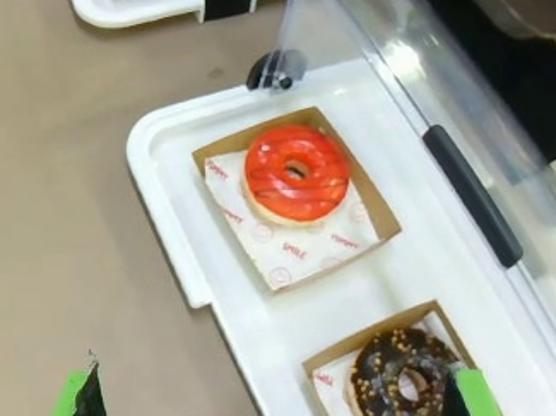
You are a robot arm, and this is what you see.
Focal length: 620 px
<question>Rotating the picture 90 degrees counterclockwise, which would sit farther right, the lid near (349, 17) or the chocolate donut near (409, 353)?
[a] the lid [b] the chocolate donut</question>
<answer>[b]</answer>
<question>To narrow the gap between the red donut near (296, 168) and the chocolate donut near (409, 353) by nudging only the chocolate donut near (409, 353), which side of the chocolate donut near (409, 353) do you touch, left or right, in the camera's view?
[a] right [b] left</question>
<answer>[a]</answer>
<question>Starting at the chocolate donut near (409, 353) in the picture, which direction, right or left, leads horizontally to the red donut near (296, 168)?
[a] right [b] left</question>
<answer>[b]</answer>
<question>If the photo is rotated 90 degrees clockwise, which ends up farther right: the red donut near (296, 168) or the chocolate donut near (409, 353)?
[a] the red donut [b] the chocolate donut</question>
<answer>[a]</answer>
